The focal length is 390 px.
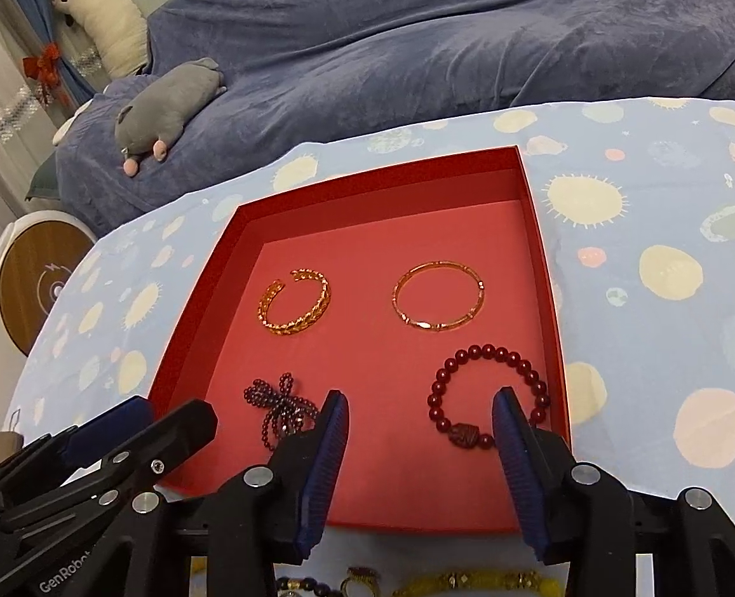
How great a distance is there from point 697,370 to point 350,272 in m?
0.245

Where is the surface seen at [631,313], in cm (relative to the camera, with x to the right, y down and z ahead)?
(15.4, 0.8, 19.3)

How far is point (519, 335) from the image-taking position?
215 millimetres

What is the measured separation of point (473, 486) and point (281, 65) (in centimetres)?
131.1

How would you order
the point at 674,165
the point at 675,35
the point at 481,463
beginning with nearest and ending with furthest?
1. the point at 481,463
2. the point at 674,165
3. the point at 675,35

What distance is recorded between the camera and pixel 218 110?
984 mm

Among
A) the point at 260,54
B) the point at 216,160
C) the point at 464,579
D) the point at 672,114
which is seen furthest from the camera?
the point at 260,54

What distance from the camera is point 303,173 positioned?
43.7cm

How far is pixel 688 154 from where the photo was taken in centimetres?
25.2

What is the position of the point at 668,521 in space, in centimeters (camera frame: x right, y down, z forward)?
(6.3, 4.9, 5.6)

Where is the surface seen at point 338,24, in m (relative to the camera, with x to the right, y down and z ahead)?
(-0.117, -0.838, 0.998)

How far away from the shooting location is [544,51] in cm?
64.2

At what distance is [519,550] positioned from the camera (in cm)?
14.4

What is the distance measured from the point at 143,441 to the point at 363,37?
3.968ft

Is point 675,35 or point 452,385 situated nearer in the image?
point 452,385

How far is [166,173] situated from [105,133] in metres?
0.386

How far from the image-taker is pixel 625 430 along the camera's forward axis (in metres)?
0.157

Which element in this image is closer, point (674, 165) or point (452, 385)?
point (452, 385)

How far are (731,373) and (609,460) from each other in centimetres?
9.1

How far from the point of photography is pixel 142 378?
320 mm

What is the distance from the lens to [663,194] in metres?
0.236

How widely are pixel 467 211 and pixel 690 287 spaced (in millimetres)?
175

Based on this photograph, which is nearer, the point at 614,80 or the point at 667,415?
the point at 667,415
